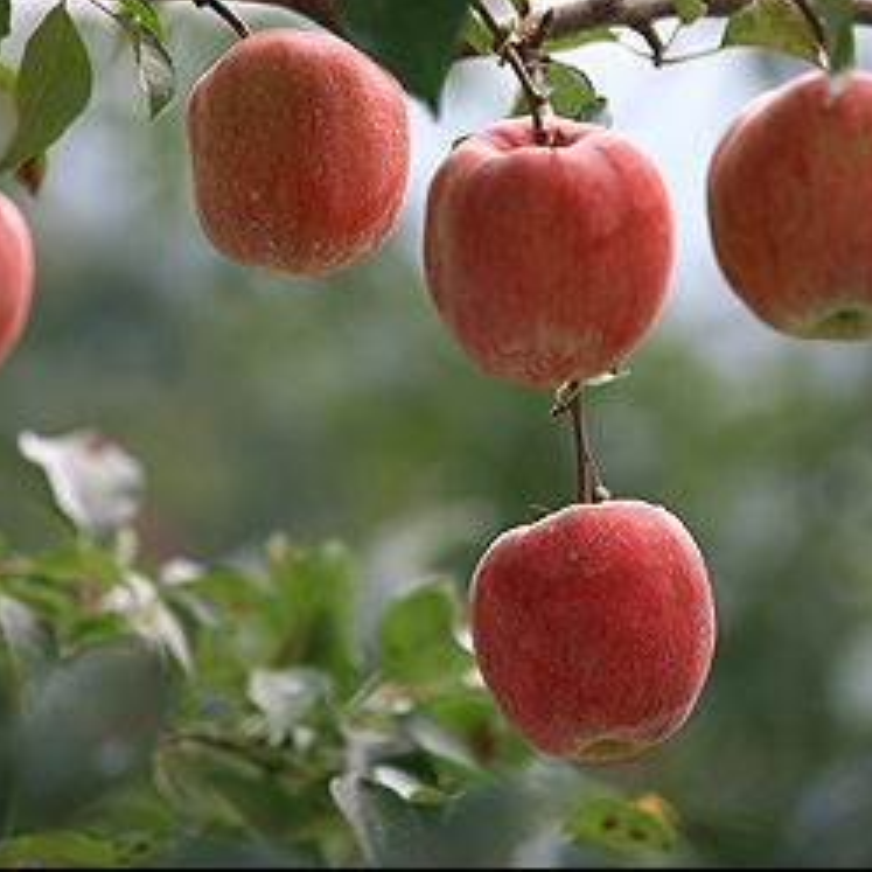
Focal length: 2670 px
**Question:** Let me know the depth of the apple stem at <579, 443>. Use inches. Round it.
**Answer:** 36

